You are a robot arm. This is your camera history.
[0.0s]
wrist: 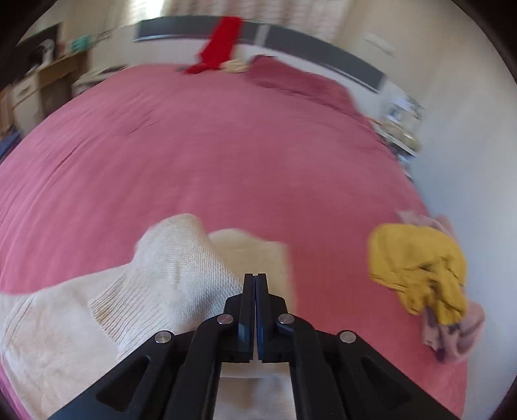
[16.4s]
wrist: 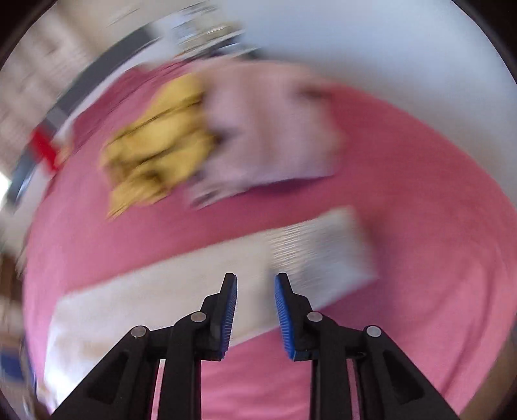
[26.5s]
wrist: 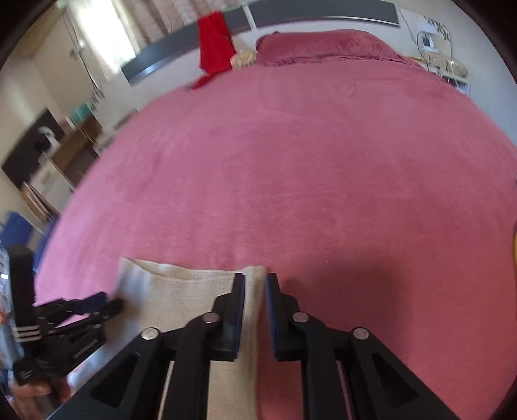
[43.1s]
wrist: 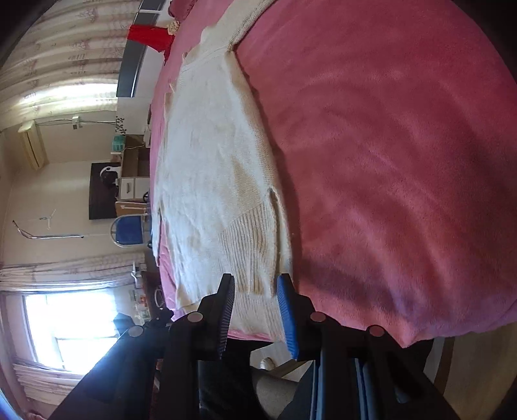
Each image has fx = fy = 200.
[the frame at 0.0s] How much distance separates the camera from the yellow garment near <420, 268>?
I'd estimate 259mm.

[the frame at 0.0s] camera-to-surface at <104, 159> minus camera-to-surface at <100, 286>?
I'd say 124mm.

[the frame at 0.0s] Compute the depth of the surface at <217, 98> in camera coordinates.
The surface at <217, 98> sits about 550mm away.

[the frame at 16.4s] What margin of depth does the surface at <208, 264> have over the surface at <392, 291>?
68mm.

